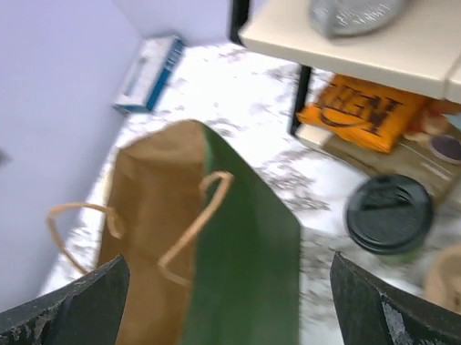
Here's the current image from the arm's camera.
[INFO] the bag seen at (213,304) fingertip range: 15.3cm.
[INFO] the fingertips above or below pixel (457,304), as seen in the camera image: Above.
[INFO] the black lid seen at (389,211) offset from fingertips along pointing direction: 16.1cm.
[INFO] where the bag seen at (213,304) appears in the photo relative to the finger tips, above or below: Below.
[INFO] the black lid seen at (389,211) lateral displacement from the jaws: 15.8cm to the right.
